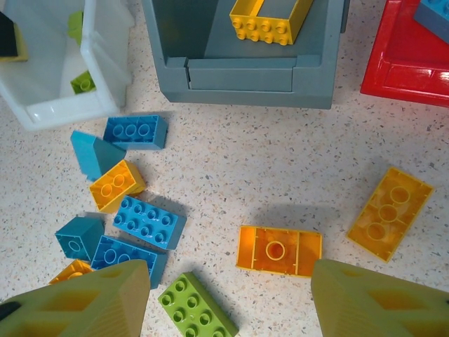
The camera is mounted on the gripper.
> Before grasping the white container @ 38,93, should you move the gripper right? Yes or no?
No
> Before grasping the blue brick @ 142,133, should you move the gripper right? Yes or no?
No
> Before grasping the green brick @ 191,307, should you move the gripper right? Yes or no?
No
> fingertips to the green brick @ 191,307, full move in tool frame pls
0.029 m left, 0.122 m down and 0.080 m forward
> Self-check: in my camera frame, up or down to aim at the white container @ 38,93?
Up
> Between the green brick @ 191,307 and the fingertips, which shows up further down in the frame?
The green brick @ 191,307
